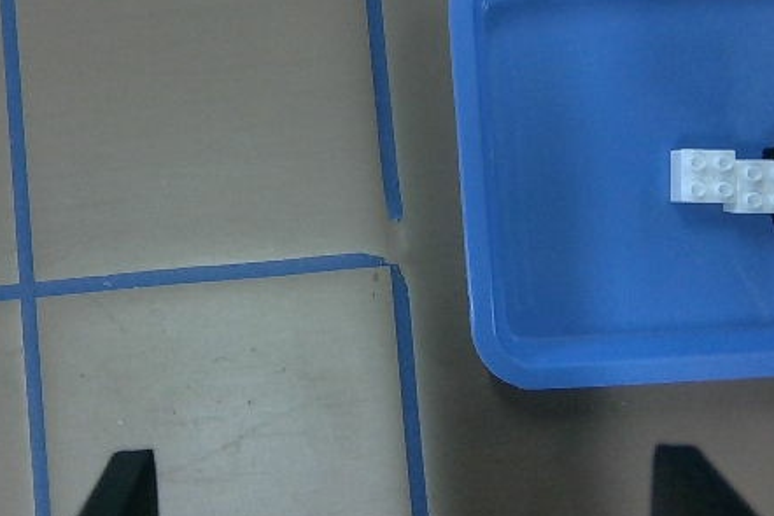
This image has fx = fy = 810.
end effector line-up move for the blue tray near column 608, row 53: Right: 6 inches, up: 4 inches.
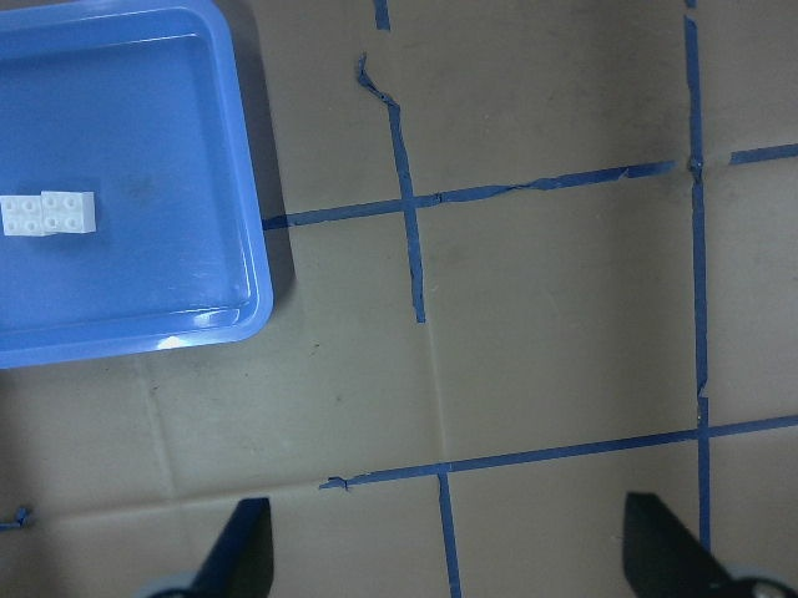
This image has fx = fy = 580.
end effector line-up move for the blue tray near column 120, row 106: Left: 9 inches, up: 7 inches.
